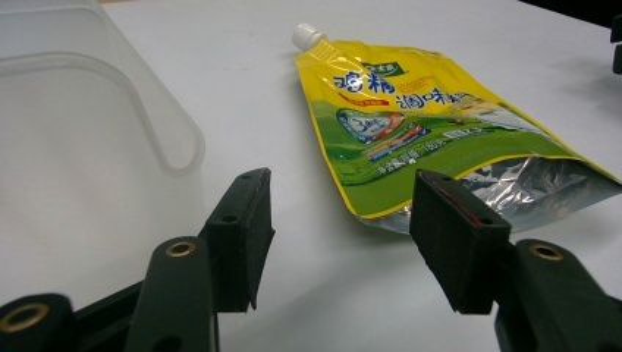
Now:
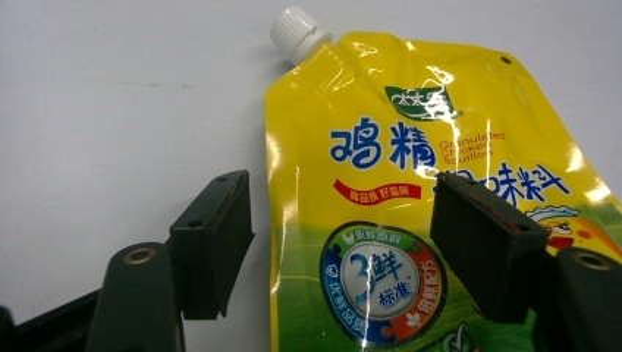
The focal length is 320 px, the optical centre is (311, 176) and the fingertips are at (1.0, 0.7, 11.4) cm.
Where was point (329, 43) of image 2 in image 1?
[325, 39]
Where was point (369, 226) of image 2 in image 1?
[361, 112]
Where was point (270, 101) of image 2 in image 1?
[297, 63]
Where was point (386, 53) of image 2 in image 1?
[359, 49]
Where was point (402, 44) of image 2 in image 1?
[368, 46]
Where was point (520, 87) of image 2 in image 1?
[443, 62]
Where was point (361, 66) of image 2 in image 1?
[346, 53]
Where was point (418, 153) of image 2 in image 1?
[384, 85]
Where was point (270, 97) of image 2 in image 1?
[296, 62]
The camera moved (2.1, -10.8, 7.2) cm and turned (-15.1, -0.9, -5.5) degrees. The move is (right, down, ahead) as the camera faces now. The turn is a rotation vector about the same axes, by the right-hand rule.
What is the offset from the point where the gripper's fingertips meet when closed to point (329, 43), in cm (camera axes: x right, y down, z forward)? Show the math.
Same point in image 1: (325, 39)
Lens distortion: small
Corrected for the turn = (325, 39) rotated by (15.1, 0.9, 5.5) degrees = (353, -74)
Disparity in y = -74 - 43 = -117 px
Pixels from centre = -74 - 176 = -250 px
Depth = (focal length · move down - pixels from centre · move ahead) / disparity = (320 · (-10.8) - (-250) · 7.2) / (-117) = (-3456 - (-1800)) / (-117) = -1656 / (-117) = 14.2 cm
Right of the camera = (x - centre x) · depth / focal length = (329 - 311) · 14.2 / 320 = 0.8 cm
Down from the camera = (y - centre y) · depth / focal length = (43 - 176) · 14.2 / 320 = -5.9 cm
Offset = (right, down, depth) - fingertips = (0.8, -5.9, 14.2) - (1.0, 0.7, 11.4) = (-0.2, -6.6, 2.8) cm
Would closing now pinch that exact spot? no
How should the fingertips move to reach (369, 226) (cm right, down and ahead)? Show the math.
Same point in image 1: (361, 112)
Lens distortion: small
Corrected for the turn = (361, 112) rotated by (15.1, 0.9, 5.5) degrees = (382, 23)
Disparity in y = 23 - 226 = -203 px
Pixels from centre = 23 - 176 = -153 px
Depth = (focal length · move down - pixels from centre · move ahead) / disparity = (320 · (-10.8) - (-153) · 7.2) / (-203) = (-3456 - (-1101.6)) / (-203) = -2354.4 / (-203) = 11.6 cm
Right of the camera = (x - centre x) · depth / focal length = (369 - 311) · 11.6 / 320 = 2.1 cm
Down from the camera = (y - centre y) · depth / focal length = (226 - 176) · 11.6 / 320 = 1.8 cm
Offset = (right, down, depth) - fingertips = (2.1, 1.8, 11.6) - (1.0, 0.7, 11.4) = (1.1, 1.1, 0.2) cm
Would closing now pinch that exact spot? maybe
